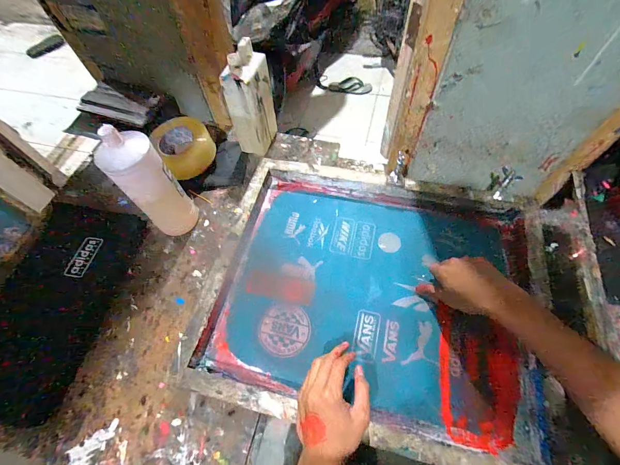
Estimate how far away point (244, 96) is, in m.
0.596
